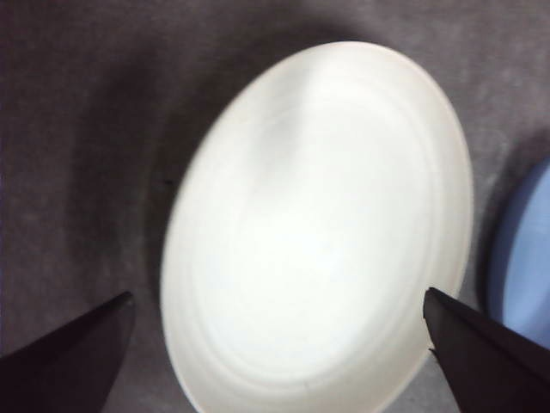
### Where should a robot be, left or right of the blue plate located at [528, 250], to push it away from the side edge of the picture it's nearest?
Right

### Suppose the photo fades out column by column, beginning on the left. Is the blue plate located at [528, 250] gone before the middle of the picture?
No

